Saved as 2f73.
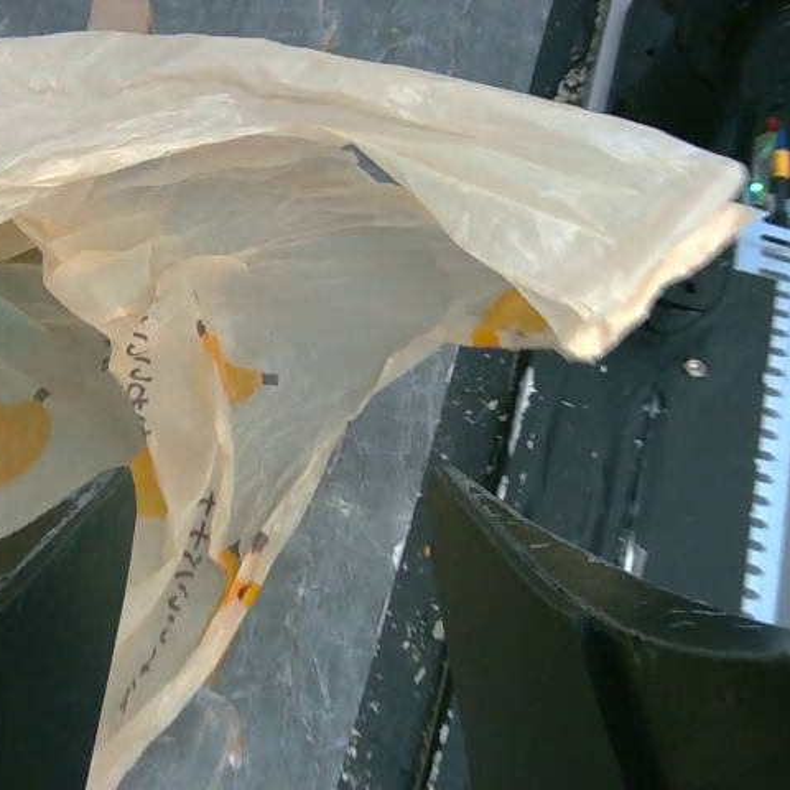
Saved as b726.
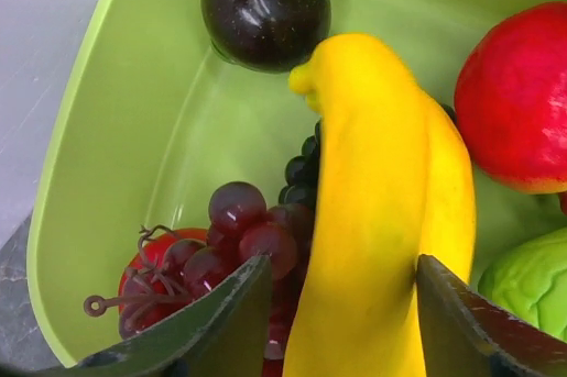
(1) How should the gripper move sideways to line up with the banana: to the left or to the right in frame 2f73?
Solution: Left
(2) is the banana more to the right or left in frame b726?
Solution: Right
